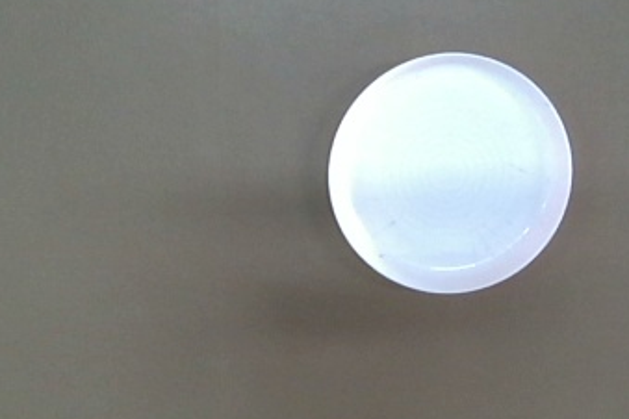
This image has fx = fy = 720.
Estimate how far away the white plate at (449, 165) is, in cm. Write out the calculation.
Real span ≈ 18.4 cm
Opposite edges: (329, 173), (570, 173)
Span in the image = 570 − 329 = 241 px
Depth = focal length × real span / span in the image = 720 × 18.4 / 241 = 55.0 cm
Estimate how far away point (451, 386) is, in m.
0.59
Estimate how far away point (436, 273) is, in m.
0.57
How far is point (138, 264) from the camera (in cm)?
57.2
